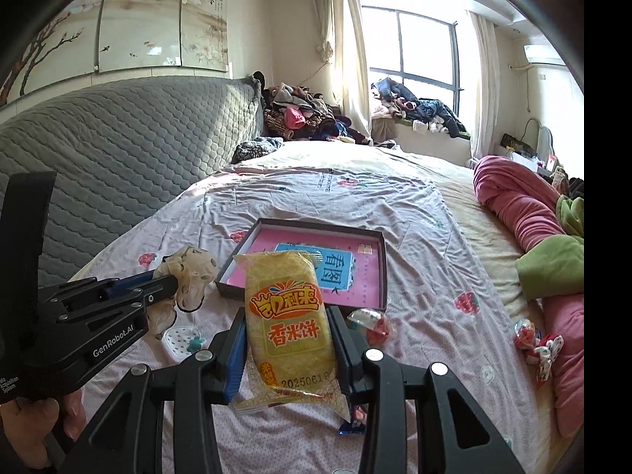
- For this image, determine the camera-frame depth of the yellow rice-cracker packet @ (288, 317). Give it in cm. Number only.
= 10.3
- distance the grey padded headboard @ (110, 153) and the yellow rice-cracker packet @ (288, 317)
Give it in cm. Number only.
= 83.6
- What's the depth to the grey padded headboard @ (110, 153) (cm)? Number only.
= 52.3
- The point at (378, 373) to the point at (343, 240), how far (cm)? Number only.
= 46.4
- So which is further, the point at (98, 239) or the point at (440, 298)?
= point at (98, 239)
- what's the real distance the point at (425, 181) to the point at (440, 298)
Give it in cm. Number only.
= 71.5
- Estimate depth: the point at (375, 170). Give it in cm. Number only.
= 97.4
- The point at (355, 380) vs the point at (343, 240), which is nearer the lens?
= point at (355, 380)
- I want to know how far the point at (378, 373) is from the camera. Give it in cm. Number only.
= 6.5
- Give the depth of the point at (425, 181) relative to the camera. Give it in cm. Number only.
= 83.9
